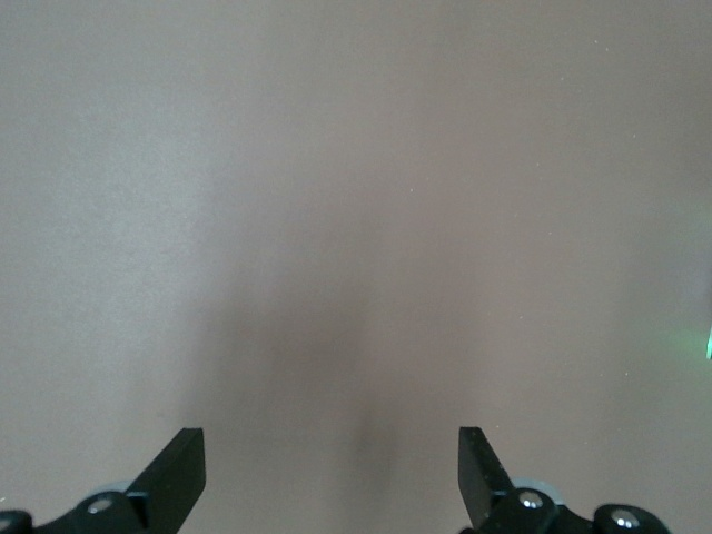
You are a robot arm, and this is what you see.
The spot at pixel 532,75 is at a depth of 40.1 cm.
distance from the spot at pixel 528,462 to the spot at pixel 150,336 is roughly 34.8 cm
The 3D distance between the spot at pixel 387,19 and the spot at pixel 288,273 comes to 22.5 cm.
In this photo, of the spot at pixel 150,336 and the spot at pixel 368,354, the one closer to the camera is the spot at pixel 150,336.
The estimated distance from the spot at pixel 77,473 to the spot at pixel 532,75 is 48.7 cm.
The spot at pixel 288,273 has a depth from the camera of 32.9 cm.
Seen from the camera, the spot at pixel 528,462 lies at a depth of 40.2 cm.
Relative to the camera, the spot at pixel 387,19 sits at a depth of 35.4 cm.
